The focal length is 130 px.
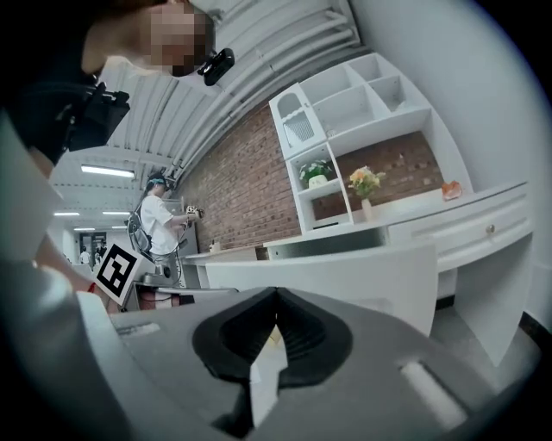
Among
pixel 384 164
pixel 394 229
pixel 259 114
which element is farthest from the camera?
pixel 259 114

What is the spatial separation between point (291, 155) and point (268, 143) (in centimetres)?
69.2

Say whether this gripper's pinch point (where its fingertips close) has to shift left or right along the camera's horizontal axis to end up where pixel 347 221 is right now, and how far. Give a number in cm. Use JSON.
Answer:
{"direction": "right", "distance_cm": 46.8}

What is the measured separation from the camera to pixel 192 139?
1747 millimetres

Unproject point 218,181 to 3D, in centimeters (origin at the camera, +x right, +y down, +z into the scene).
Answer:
(-86.7, -59.5, 179.4)

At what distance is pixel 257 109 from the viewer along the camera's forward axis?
141.5 cm

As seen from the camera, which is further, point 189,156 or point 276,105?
point 189,156

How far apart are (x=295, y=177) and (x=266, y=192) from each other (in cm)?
55.2

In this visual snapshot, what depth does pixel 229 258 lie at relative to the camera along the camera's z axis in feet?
3.157

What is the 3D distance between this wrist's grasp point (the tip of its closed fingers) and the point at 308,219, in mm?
754

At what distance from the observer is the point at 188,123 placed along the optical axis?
1674 mm

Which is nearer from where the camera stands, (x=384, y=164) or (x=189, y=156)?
(x=384, y=164)

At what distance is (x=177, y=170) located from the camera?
89.72 inches

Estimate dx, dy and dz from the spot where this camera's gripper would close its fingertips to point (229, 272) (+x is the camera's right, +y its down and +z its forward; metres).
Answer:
(-0.065, 0.025, 0.077)

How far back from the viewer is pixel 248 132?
4.839 ft

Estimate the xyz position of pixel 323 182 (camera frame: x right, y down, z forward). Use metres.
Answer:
(0.281, -0.236, 0.740)

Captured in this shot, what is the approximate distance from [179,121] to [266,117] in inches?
63.37

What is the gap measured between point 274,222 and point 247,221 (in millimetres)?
366

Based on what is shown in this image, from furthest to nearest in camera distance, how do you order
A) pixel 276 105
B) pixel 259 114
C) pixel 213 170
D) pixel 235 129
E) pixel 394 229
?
pixel 213 170 → pixel 235 129 → pixel 259 114 → pixel 276 105 → pixel 394 229

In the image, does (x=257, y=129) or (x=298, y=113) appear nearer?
(x=298, y=113)

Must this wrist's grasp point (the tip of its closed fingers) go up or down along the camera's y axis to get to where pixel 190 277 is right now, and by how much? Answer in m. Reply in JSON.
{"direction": "down", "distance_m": 0.609}

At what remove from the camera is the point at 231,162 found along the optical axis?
1.638 meters

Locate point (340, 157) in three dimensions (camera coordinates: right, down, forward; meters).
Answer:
(0.492, -0.501, 0.897)

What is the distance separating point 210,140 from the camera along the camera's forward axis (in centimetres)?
187.3

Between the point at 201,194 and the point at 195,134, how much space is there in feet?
3.334

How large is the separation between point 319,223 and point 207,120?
2155mm

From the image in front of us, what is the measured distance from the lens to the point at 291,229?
1.151 meters
